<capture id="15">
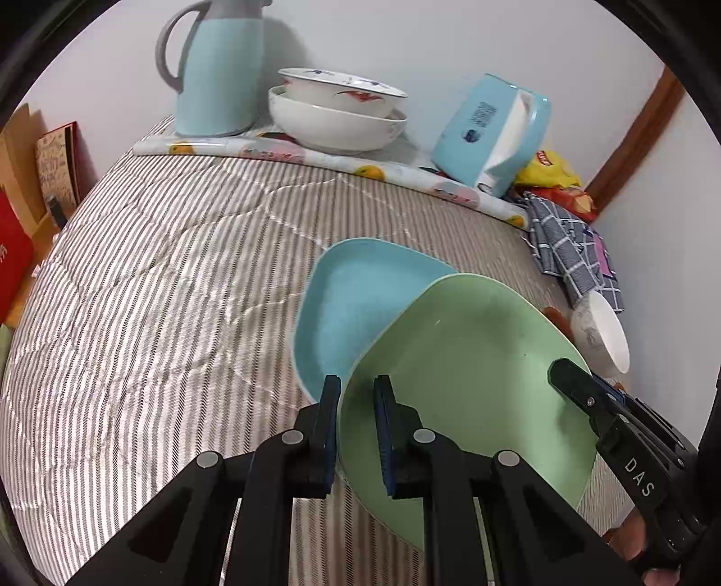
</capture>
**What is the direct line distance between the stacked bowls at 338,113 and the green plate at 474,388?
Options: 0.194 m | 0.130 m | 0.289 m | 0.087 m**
0.289 m

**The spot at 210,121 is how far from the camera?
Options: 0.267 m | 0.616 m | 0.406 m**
0.267 m

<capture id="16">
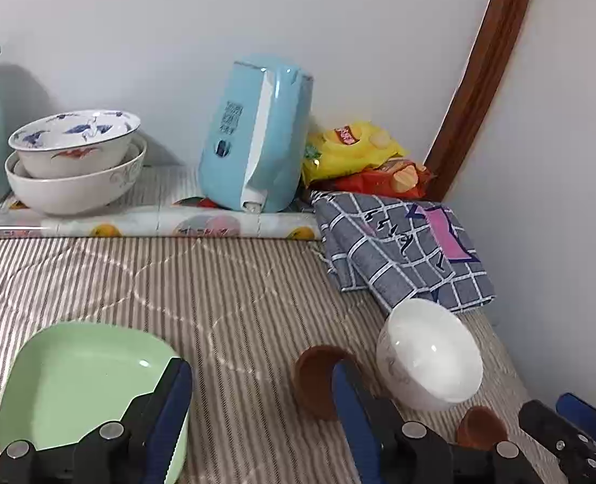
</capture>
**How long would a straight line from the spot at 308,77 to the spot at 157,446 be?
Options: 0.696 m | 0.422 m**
0.422 m

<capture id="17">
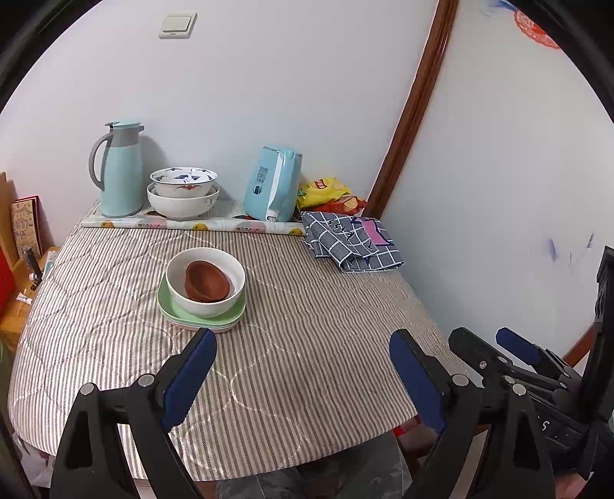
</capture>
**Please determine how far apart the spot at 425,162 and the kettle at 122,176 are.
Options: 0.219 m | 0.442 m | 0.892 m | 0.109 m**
0.892 m

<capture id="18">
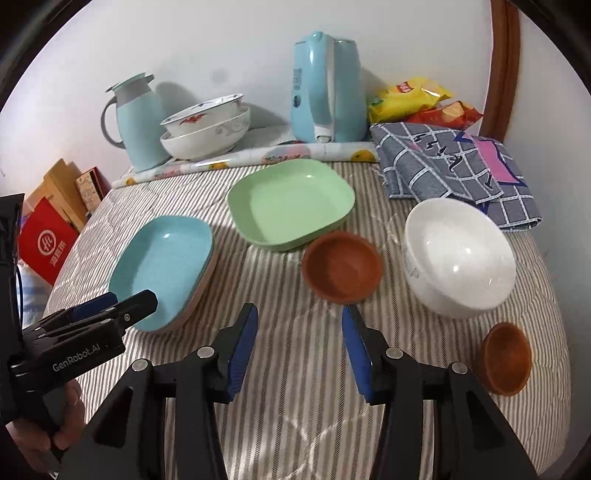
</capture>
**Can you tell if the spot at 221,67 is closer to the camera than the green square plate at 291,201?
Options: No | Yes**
No

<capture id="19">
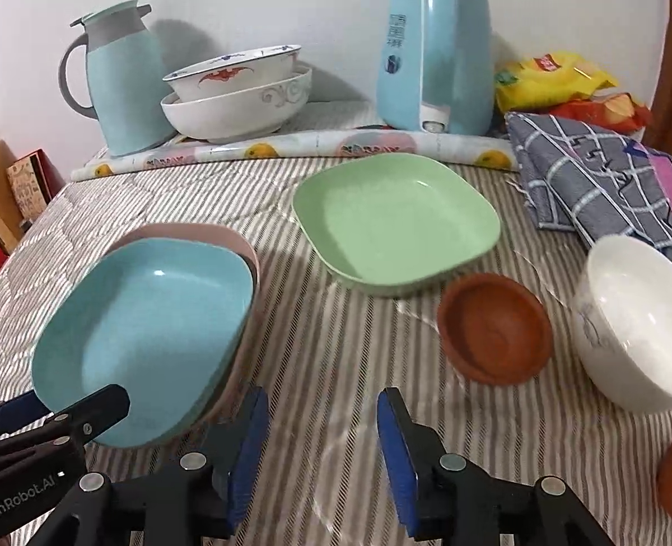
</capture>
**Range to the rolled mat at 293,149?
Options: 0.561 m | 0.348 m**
0.348 m

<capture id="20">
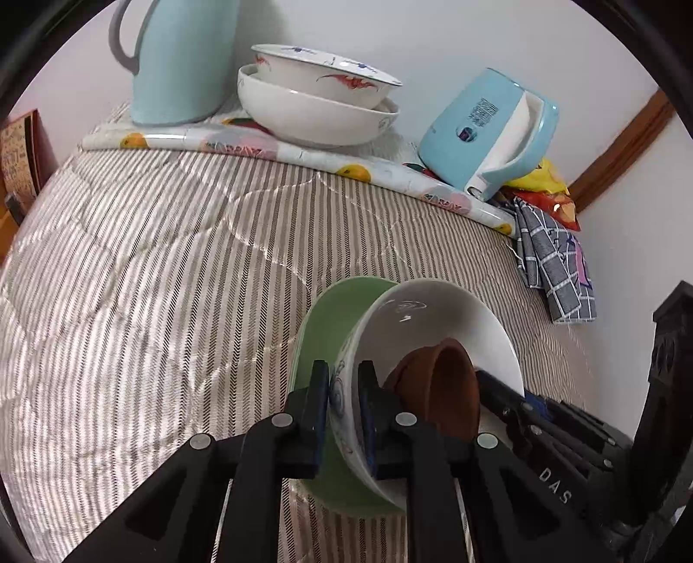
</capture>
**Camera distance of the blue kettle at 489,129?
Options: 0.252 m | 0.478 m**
0.252 m

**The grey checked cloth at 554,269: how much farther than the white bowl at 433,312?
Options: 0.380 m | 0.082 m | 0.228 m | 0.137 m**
0.137 m

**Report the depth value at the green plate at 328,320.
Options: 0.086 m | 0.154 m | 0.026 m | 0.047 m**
0.154 m

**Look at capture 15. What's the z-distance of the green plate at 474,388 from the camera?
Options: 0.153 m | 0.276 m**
0.153 m

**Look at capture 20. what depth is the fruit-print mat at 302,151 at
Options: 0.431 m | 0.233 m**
0.233 m

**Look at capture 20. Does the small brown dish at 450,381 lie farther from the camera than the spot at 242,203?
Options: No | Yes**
No

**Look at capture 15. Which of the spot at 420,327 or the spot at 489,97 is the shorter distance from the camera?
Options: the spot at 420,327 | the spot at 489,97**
the spot at 420,327

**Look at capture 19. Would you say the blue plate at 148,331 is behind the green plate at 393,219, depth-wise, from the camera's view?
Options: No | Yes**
No

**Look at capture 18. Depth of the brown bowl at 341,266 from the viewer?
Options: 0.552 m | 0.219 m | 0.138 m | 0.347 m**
0.219 m

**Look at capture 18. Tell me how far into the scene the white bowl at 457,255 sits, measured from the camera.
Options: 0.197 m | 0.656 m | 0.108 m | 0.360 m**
0.197 m

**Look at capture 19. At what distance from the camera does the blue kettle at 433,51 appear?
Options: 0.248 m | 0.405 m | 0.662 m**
0.248 m

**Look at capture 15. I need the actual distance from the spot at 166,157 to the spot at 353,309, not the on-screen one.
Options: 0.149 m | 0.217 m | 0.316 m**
0.316 m

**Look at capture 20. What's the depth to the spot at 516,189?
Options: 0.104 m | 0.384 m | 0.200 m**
0.384 m

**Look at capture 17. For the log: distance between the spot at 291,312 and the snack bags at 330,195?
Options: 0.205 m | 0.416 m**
0.416 m

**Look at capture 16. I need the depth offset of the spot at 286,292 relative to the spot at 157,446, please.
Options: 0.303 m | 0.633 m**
0.303 m

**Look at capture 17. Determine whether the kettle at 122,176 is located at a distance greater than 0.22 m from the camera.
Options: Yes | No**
Yes

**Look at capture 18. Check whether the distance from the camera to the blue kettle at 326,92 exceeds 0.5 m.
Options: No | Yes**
No

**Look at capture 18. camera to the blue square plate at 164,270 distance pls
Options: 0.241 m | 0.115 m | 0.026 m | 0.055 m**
0.241 m

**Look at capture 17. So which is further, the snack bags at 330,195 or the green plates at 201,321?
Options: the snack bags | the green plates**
the snack bags

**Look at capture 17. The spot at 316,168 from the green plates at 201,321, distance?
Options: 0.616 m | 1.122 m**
0.616 m

